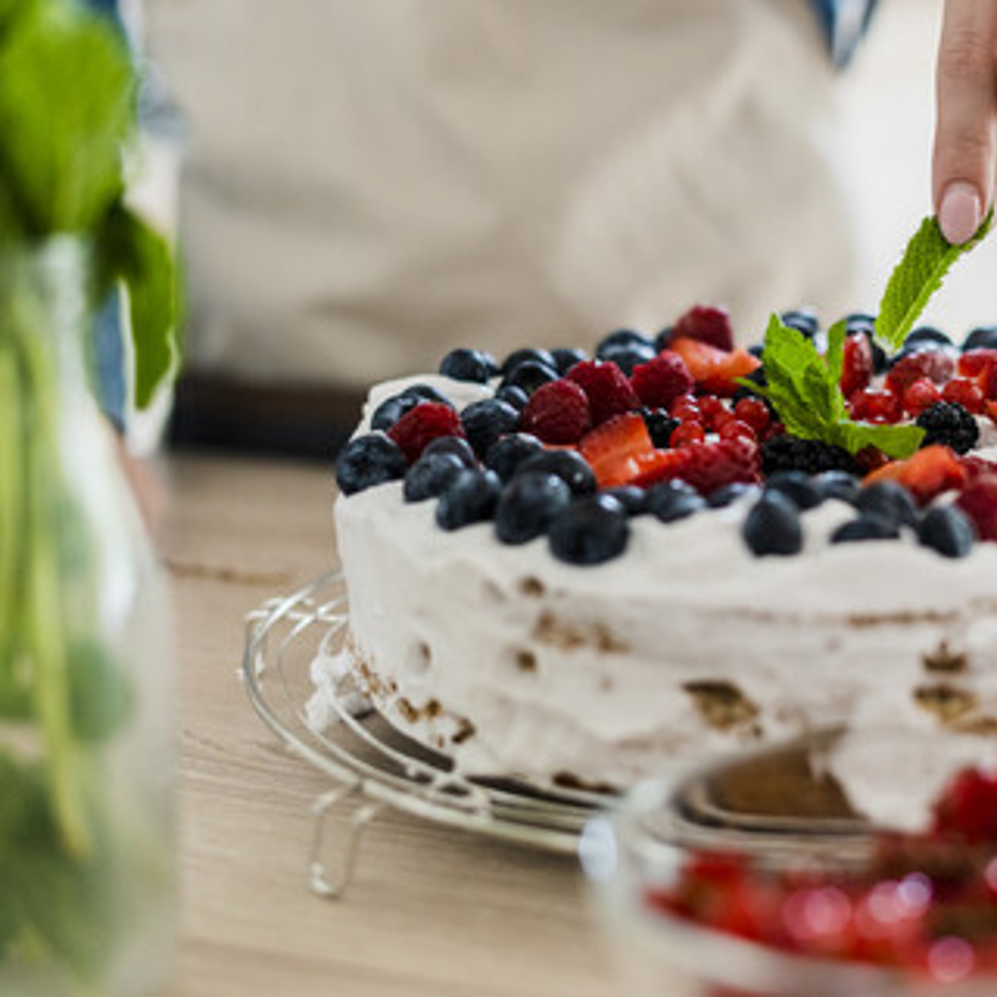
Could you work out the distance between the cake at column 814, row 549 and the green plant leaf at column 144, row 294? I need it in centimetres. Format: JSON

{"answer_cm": 17.1}

